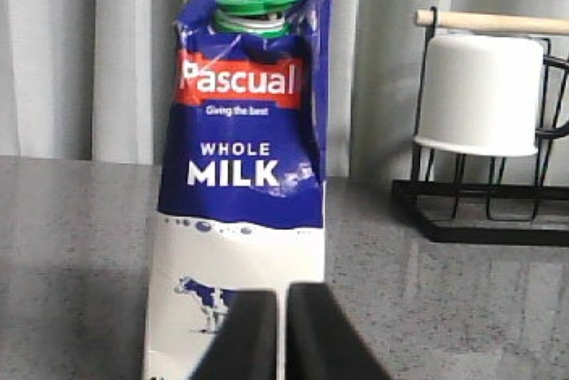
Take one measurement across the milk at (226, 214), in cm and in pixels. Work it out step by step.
True span ≈ 6.6 cm
Endpoints: (158, 207), (323, 225)
Apparent span = √((323 − 158)² + (225 − 207)²) = 166 px
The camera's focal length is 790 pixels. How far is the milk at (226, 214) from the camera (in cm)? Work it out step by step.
Depth = focal length × true span / apparent span = 790 × 6.6 / 166 = 31.4 cm
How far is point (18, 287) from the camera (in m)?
0.488
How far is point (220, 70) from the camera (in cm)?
30.2
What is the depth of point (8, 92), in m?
0.748
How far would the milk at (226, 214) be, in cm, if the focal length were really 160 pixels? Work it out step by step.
Depth = focal length × true span / apparent span = 160 × 6.6 / 166 = 6.4 cm
